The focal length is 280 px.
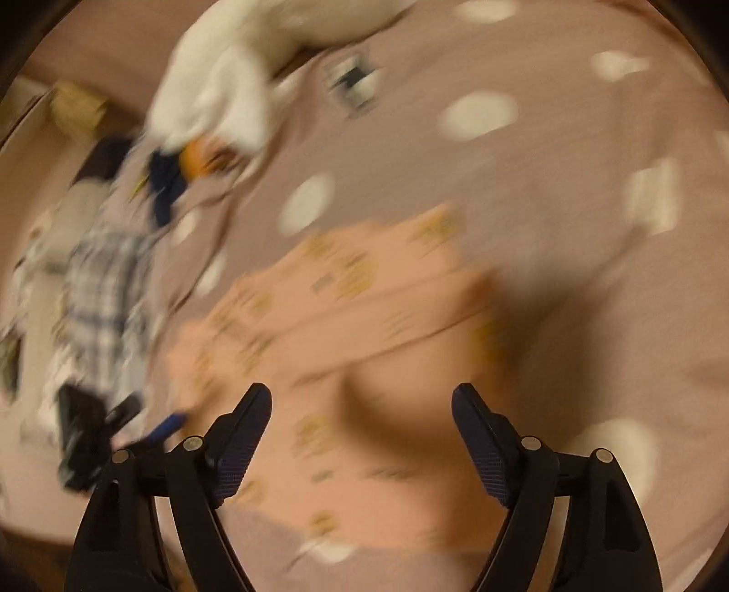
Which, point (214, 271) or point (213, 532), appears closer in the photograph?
point (213, 532)

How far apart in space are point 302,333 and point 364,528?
0.16 metres

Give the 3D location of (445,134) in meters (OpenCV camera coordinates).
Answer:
(0.072, -0.157, 0.204)

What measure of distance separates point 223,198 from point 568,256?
0.45 meters

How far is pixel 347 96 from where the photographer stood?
284 mm

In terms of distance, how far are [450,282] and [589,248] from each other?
94 mm

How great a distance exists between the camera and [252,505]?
8.06 inches

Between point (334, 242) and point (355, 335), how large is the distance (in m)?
0.08

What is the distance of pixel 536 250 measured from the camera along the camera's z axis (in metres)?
0.14

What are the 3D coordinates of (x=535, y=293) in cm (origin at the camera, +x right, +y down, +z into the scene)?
(9.9, -1.1, 14.0)

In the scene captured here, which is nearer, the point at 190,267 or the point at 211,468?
the point at 211,468

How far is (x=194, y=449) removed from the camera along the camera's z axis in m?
0.07

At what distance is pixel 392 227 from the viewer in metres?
0.20

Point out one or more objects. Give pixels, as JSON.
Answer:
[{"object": "white fluffy blanket", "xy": [227, 86]}, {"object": "plaid cloth", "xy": [103, 291]}]

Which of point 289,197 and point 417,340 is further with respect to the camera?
point 289,197

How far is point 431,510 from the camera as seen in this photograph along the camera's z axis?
0.14 m

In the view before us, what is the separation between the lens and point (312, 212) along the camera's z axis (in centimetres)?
26.7

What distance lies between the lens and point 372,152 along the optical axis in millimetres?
246
